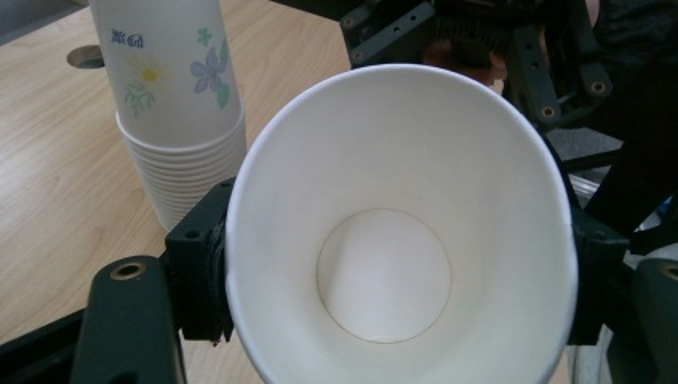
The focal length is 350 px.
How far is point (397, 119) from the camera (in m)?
0.09
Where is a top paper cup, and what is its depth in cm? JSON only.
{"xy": [160, 36], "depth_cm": 15.1}
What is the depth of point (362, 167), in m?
0.11
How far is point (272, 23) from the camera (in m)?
0.49
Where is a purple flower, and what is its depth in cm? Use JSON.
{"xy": [205, 71], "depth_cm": 17.1}
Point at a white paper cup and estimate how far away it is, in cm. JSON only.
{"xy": [402, 260], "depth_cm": 12.2}
